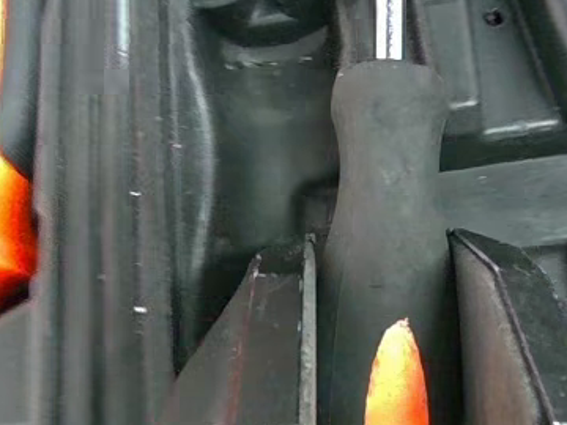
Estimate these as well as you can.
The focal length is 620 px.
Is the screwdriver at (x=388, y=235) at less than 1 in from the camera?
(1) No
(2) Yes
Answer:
(1) No
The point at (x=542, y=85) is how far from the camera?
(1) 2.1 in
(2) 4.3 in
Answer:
(2) 4.3 in
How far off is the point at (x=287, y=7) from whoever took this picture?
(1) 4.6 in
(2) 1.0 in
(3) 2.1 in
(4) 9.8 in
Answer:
(1) 4.6 in
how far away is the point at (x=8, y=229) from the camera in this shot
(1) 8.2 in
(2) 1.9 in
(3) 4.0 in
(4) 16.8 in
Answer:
(3) 4.0 in
